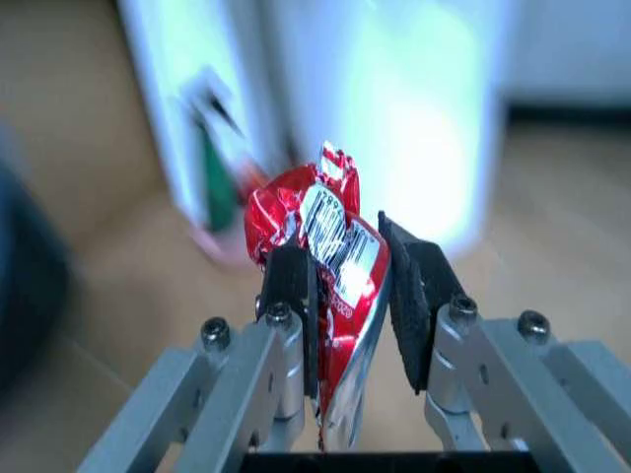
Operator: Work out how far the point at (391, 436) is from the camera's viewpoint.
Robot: The camera is 417 millimetres from the point at (391, 436).
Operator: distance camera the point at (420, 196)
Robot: Maybe 464 millimetres.
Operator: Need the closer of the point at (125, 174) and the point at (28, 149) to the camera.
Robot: The point at (28, 149), I think.
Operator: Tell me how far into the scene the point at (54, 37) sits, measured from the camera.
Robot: I'd estimate 533 millimetres.
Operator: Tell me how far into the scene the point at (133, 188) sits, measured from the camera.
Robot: Approximately 720 millimetres.
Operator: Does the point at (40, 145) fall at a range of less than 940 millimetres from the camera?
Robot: yes
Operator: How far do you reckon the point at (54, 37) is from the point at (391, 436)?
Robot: roughly 709 millimetres
